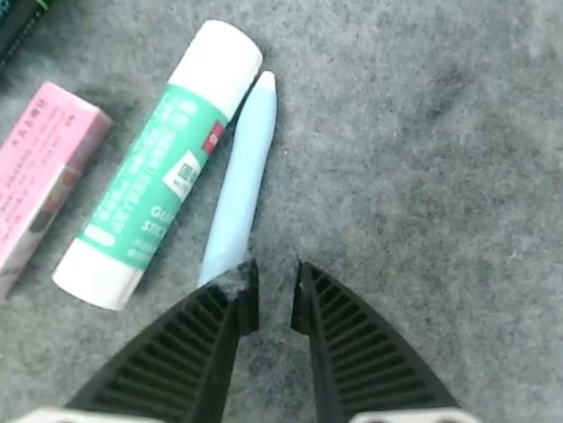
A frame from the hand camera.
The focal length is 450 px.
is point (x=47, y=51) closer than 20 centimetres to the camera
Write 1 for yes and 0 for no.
1
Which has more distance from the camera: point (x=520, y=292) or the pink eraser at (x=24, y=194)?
point (x=520, y=292)
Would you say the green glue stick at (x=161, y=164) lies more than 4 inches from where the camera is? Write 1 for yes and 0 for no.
1
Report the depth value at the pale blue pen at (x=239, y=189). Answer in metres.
0.132 metres
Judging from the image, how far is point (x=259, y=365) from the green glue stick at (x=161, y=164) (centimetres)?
6.5 centimetres
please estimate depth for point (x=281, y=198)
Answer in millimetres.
140 millimetres
